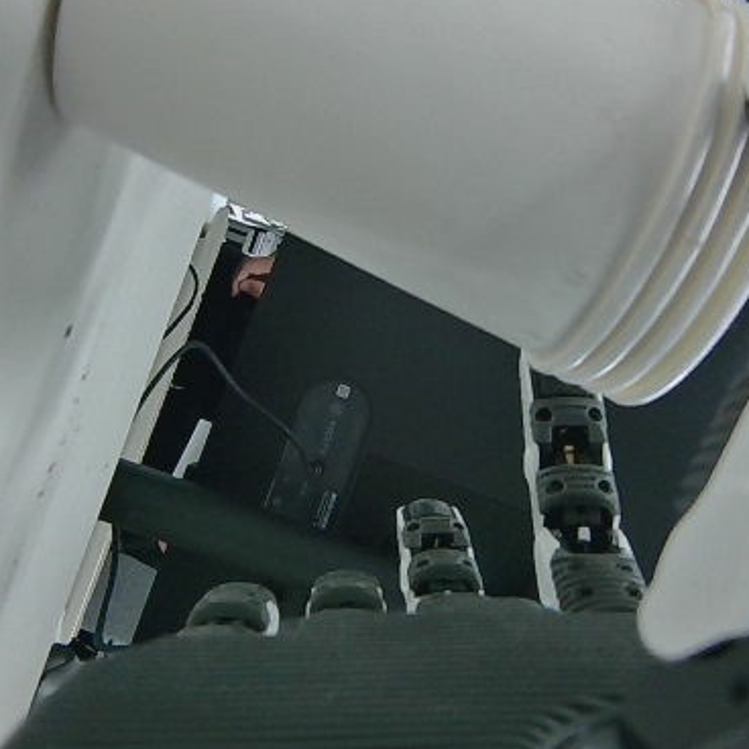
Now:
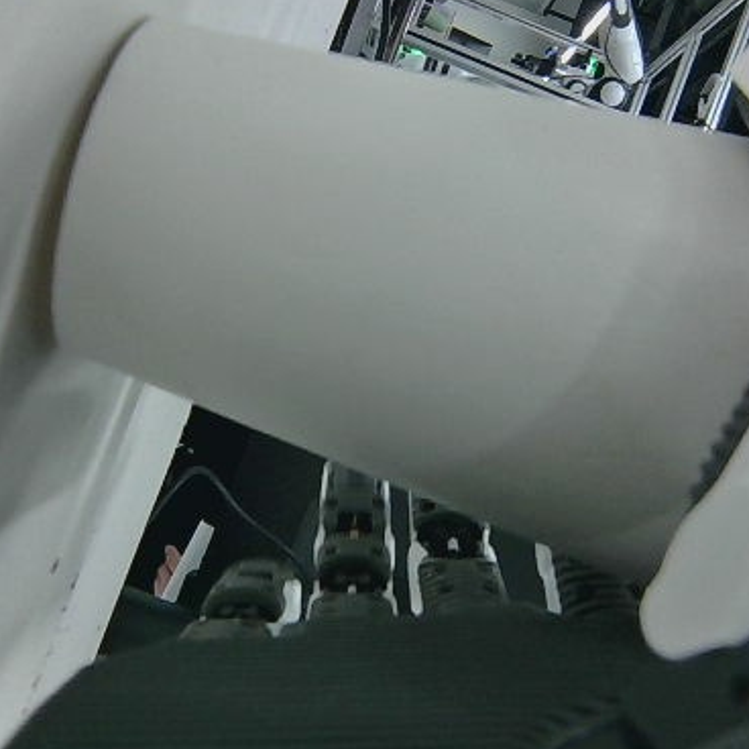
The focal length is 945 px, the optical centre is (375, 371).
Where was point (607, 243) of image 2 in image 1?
out of view
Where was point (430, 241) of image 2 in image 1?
out of view
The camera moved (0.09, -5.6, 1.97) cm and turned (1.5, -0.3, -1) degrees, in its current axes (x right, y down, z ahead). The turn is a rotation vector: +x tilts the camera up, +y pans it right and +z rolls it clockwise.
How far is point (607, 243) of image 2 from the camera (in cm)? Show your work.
In image 1: out of view, so can't triangulate
Depth by eye ≈ 10.9 cm
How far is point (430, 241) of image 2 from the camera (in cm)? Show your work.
In image 1: out of view, so can't triangulate
Depth by eye ≈ 11.3 cm
